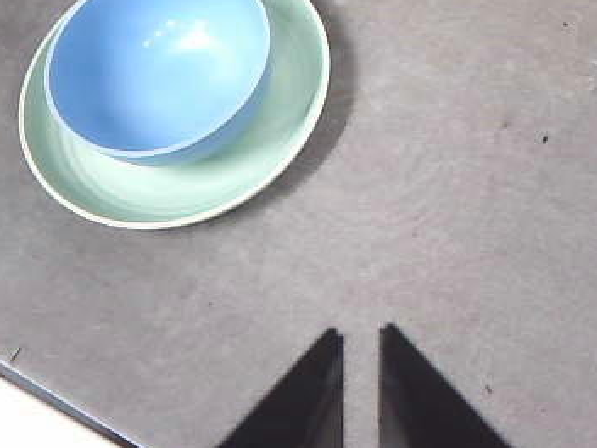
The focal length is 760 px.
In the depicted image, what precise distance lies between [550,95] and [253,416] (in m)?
0.396

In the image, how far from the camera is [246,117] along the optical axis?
44.2 cm

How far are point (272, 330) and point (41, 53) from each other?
0.821ft

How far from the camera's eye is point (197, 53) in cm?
49.2

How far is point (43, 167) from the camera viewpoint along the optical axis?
47.6 centimetres

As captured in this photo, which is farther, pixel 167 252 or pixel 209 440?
pixel 167 252

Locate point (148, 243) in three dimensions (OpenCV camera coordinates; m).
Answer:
(-0.089, 0.011, 0.468)

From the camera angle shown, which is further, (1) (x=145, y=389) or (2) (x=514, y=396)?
(1) (x=145, y=389)

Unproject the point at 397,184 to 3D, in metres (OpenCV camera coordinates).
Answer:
(0.058, -0.023, 0.444)

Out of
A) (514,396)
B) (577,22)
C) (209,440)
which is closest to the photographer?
(514,396)

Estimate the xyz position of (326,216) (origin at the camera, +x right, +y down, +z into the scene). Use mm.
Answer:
(16, -4, 446)

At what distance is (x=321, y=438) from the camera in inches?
3.70

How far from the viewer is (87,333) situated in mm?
456

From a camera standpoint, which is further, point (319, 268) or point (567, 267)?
point (319, 268)

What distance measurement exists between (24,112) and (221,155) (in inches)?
5.14

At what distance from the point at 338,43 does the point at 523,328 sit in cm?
21.5

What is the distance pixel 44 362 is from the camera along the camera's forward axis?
1.491 feet

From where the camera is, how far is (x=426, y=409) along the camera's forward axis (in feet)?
0.308

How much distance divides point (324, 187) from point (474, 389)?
143 mm

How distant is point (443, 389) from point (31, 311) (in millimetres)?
409

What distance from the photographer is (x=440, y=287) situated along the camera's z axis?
16.44 inches

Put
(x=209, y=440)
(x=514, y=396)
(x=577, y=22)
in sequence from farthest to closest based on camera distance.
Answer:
(x=577, y=22) → (x=209, y=440) → (x=514, y=396)

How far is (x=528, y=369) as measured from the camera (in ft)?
1.290
